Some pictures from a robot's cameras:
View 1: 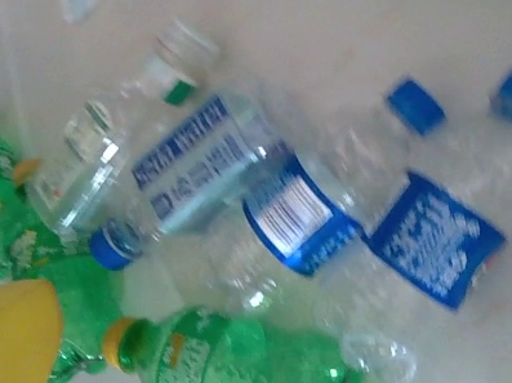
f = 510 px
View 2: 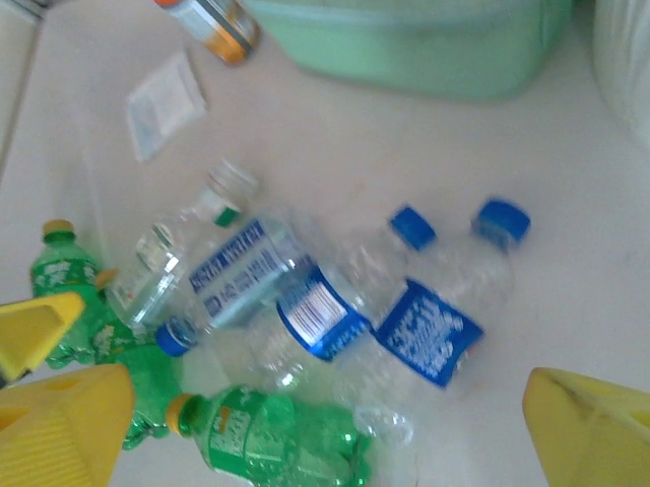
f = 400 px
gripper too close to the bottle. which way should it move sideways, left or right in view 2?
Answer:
Left.
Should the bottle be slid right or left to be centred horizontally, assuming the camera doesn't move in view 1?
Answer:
Left.
